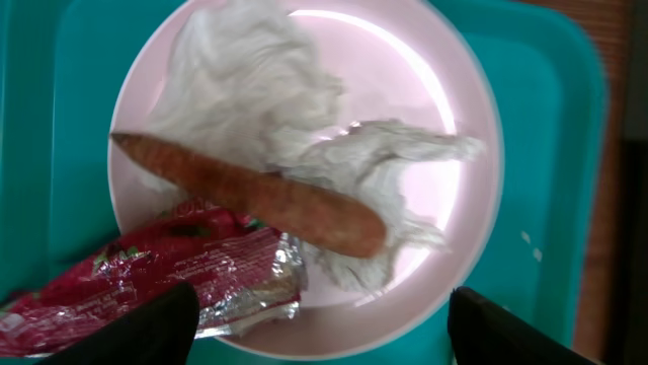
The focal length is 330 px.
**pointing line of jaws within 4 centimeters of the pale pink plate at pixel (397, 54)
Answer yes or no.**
No

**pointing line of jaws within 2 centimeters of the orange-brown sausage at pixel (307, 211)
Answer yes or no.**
Yes

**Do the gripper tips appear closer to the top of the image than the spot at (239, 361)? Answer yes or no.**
Yes.

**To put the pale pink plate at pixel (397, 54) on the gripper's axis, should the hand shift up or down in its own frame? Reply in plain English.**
In the gripper frame, pointing straight at the pale pink plate at pixel (397, 54) requires the gripper to move up.

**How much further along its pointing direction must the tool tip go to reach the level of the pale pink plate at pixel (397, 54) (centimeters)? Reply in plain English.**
The gripper's remaining advance to be level with the pale pink plate at pixel (397, 54) is 10.6 centimeters.

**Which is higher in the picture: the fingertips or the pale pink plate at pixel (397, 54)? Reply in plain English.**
The pale pink plate at pixel (397, 54) is higher in the picture.

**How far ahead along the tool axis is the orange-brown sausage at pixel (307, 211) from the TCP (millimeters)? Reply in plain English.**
Measured along the approach axis, the fingertips are short of the orange-brown sausage at pixel (307, 211) by 51 millimeters.

